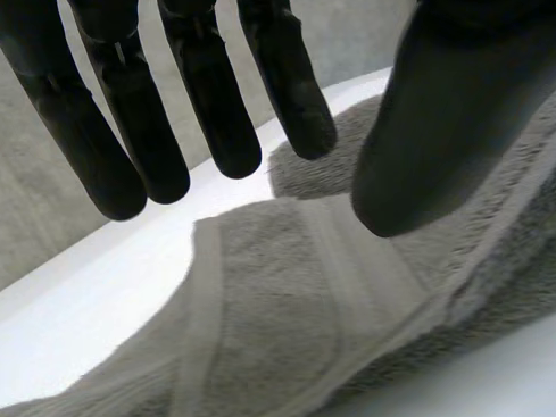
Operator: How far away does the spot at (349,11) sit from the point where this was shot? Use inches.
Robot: Looks like 42.7 inches.
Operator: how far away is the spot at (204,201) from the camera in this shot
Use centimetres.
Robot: Roughly 55.6 centimetres.
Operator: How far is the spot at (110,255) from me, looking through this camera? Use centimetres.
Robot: The spot at (110,255) sits about 52.2 centimetres away.
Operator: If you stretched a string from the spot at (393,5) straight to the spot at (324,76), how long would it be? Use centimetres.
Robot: Approximately 37.2 centimetres.
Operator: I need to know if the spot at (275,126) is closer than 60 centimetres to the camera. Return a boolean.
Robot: False
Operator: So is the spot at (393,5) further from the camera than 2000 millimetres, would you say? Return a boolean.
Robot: False
